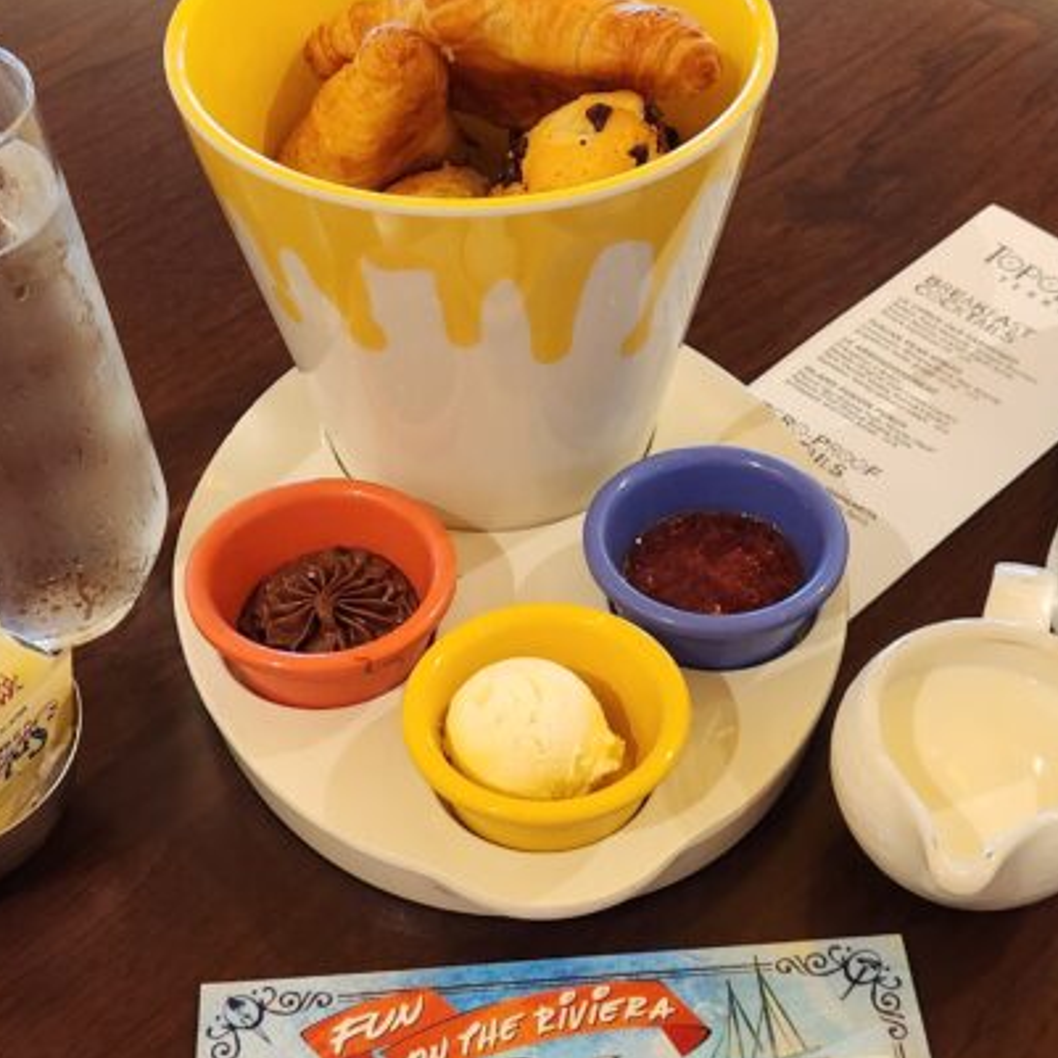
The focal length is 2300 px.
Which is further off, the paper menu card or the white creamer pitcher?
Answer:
The paper menu card.
